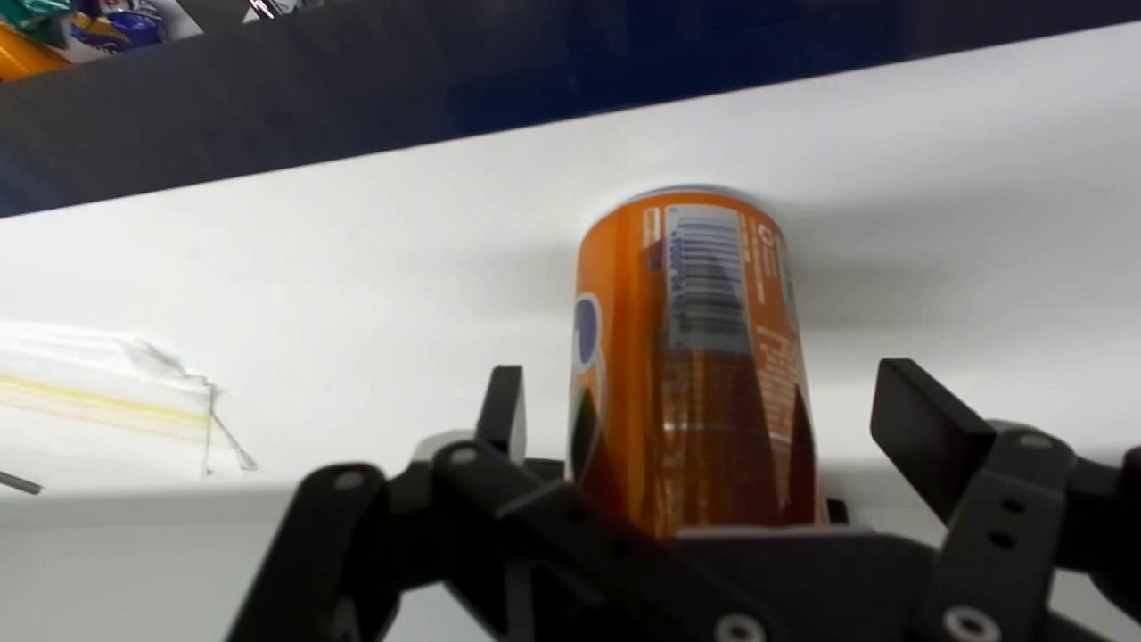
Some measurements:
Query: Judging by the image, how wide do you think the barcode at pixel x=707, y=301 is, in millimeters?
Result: From the image, the width of the barcode at pixel x=707, y=301 is estimated at 18 millimeters.
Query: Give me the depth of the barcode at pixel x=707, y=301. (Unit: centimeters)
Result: The barcode at pixel x=707, y=301 appears at a camera distance of 14.4 centimeters.
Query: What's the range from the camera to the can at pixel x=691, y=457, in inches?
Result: The can at pixel x=691, y=457 sits 5.1 inches from the camera.
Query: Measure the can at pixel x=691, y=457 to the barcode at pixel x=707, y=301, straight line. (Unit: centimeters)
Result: The Euclidean distance from the can at pixel x=691, y=457 to the barcode at pixel x=707, y=301 measures 3.5 centimeters.
